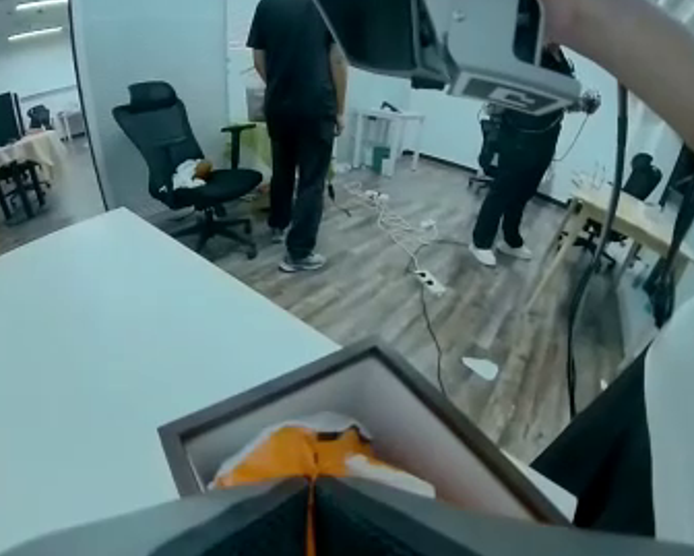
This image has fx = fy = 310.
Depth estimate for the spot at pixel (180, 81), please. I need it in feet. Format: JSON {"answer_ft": 5.9}
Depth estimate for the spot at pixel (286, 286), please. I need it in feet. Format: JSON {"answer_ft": 5.4}
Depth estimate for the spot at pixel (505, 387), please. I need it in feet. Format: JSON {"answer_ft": 4.2}
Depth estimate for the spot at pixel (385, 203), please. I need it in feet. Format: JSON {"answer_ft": 9.5}
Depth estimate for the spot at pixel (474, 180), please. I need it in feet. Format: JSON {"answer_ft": 12.5}
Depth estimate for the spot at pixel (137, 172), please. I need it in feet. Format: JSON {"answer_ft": 5.9}
